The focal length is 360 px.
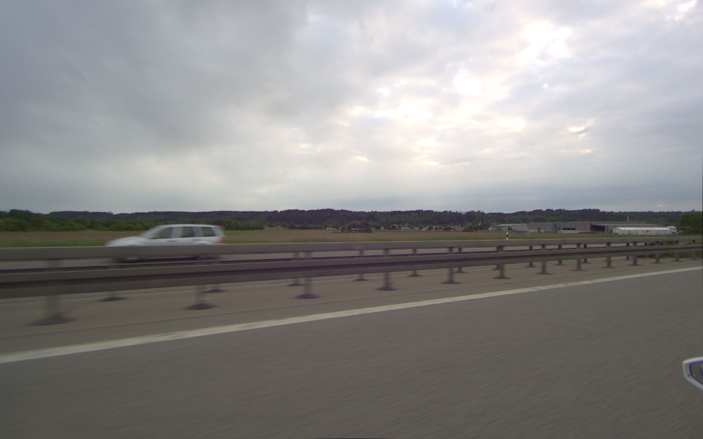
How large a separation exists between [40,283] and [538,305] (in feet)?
25.2

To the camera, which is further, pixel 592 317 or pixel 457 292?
pixel 457 292

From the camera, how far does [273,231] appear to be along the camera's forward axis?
660 inches

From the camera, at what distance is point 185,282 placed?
5.82 m

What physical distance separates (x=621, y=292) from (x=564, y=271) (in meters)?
3.42

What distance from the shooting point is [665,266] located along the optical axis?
12.9 m

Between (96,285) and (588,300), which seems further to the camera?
(588,300)

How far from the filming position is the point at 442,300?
6.68m

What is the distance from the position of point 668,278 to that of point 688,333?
254 inches

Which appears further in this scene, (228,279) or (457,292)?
(457,292)

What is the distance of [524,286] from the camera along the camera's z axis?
822 cm

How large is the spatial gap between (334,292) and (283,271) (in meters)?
1.40

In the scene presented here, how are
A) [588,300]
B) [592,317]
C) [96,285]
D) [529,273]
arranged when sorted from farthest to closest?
[529,273]
[588,300]
[592,317]
[96,285]

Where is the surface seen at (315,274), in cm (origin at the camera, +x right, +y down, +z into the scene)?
(-75, 97, 693)

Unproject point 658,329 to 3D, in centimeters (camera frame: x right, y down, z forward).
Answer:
(428, 146, 507)

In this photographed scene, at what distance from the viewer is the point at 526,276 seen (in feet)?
32.7

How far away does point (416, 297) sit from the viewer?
6.83 m

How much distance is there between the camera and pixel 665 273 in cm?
1102

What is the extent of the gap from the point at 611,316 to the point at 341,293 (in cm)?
466

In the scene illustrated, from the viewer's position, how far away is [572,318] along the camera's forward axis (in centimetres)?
562

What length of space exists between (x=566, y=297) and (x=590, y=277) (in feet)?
11.5

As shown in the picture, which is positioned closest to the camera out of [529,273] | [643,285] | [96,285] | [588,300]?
[96,285]

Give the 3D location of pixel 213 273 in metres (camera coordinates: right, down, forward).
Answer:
(-2.37, 0.83, 6.06)
